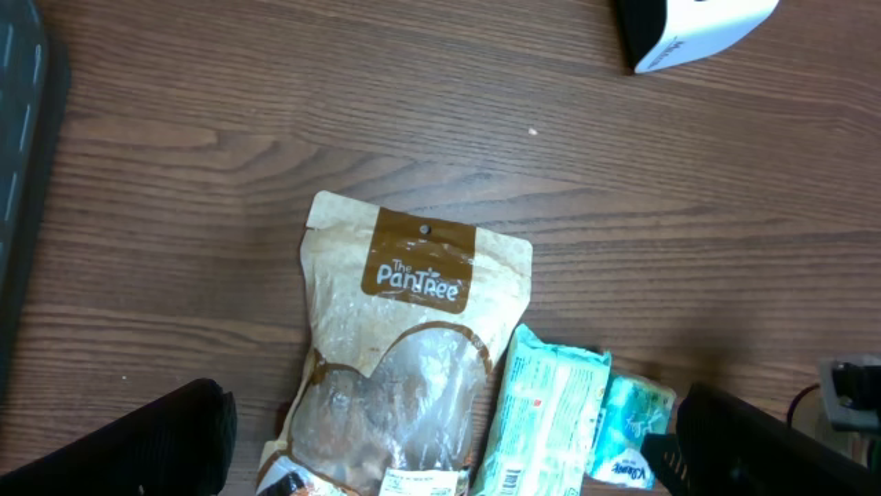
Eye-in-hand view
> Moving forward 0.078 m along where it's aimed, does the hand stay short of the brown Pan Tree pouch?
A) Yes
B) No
A) Yes
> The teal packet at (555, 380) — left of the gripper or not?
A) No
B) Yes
A) No
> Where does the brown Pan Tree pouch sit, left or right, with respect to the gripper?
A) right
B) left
B) left
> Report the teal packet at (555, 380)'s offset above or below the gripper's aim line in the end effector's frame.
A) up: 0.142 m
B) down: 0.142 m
B) down: 0.142 m
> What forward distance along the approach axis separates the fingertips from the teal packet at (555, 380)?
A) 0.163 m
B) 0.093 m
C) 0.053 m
A) 0.163 m
